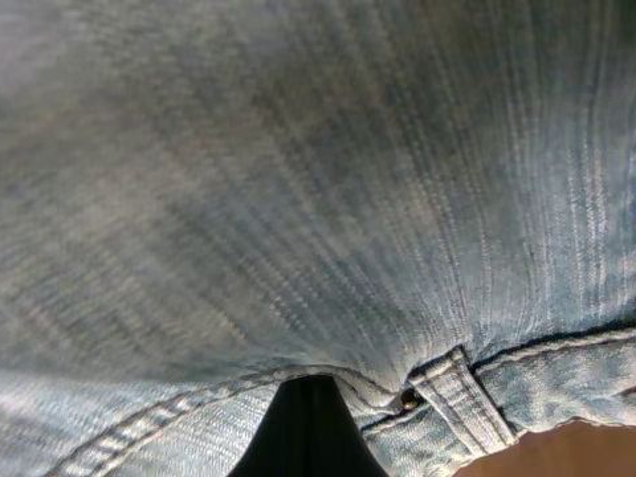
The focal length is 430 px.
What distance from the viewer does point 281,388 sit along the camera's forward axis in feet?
0.27

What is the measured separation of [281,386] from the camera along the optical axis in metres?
0.08

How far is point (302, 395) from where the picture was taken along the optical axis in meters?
0.08

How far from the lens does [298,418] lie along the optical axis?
0.07 m

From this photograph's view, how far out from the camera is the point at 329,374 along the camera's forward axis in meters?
0.09

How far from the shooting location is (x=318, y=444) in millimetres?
63

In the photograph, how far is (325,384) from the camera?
84 mm
